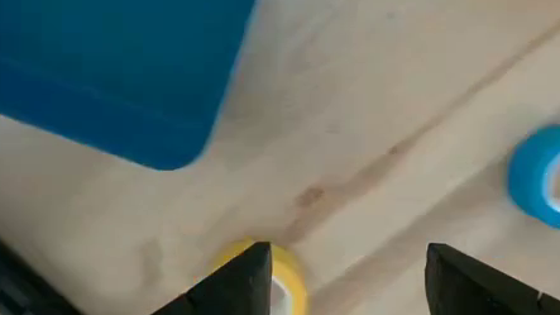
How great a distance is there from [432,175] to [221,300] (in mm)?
203

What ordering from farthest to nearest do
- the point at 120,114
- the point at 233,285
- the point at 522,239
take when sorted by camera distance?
the point at 522,239
the point at 120,114
the point at 233,285

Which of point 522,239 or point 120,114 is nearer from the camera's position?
point 120,114

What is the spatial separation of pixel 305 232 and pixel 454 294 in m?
0.169

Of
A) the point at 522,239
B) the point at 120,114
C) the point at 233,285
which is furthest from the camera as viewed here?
the point at 522,239

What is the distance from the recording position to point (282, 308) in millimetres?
236

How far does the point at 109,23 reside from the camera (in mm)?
220

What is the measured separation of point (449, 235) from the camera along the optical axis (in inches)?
10.04

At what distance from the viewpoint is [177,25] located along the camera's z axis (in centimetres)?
22.2

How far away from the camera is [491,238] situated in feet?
0.843

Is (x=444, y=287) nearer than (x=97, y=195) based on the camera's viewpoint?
Yes

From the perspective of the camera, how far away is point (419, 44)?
22.8 centimetres

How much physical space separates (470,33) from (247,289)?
8.31 inches

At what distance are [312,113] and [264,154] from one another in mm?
36

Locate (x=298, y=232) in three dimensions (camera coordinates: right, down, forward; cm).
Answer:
(1.2, 4.6, 25.0)

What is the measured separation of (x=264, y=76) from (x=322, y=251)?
0.366ft

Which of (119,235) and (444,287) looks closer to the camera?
(444,287)

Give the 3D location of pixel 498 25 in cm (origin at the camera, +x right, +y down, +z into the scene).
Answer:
(12.4, -7.4, 22.7)

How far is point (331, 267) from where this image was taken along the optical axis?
256mm

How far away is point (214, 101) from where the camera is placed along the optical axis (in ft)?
0.755

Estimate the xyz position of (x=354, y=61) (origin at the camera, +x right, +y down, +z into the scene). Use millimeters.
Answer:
(42, -53, 229)

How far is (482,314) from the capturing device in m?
0.073

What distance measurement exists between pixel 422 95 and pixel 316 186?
8.1cm
